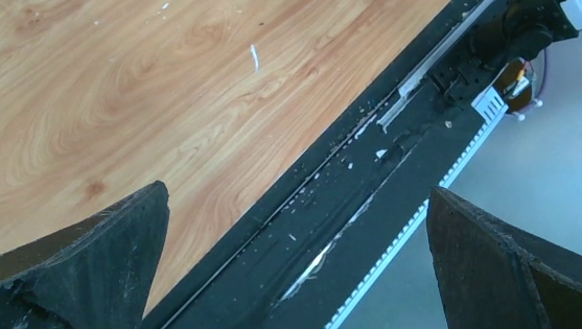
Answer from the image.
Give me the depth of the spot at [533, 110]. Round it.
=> About 0.63 m
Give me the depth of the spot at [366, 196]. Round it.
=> About 0.51 m
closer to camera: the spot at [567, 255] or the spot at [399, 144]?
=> The spot at [567, 255]
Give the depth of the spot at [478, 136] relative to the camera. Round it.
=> About 0.58 m
